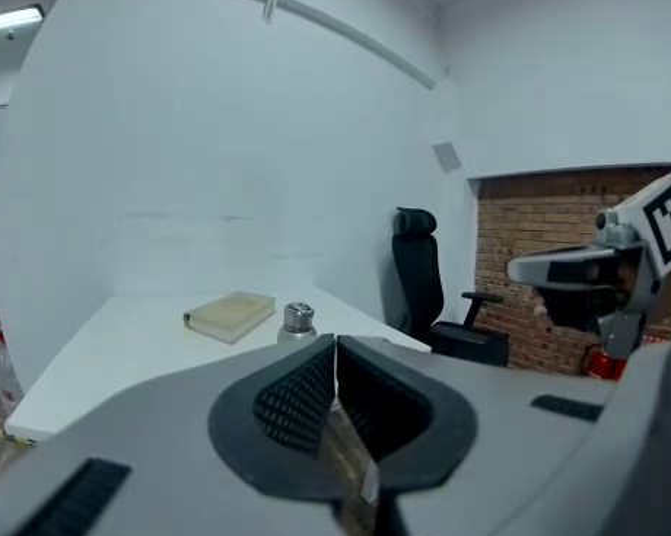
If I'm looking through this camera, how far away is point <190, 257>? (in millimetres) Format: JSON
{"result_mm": 710}
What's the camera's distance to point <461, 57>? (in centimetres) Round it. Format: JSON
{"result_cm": 113}
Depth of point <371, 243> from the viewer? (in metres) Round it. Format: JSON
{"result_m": 1.16}
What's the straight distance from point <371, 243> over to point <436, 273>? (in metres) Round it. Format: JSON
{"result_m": 0.54}
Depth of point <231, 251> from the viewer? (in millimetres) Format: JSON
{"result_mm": 786}
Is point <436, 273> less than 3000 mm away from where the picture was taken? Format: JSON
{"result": true}
